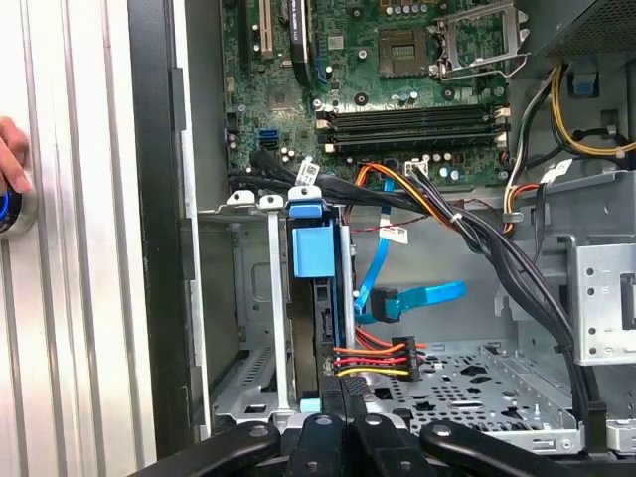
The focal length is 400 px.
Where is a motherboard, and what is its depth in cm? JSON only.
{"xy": [334, 84], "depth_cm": 34.2}
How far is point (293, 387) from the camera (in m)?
0.216
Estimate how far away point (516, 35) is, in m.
0.310
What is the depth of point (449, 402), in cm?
25.6
